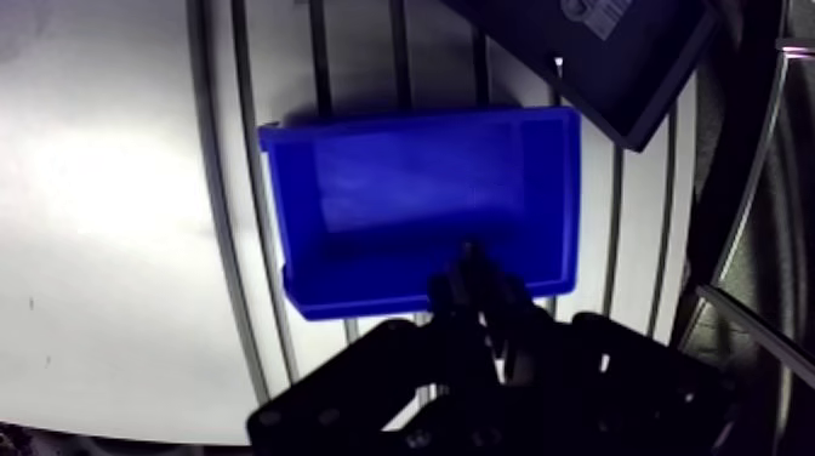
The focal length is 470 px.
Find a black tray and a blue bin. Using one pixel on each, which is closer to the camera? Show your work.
Black tray: at (605, 62), depth ≈ 27.2 cm
Blue bin: at (412, 194), depth ≈ 30.1 cm
Depths: 27.2 < 30.1
Closer: black tray
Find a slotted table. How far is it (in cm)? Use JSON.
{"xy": [108, 182], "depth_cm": 27.6}
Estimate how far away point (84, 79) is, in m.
0.252
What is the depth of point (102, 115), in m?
0.261
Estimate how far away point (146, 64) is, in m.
0.254
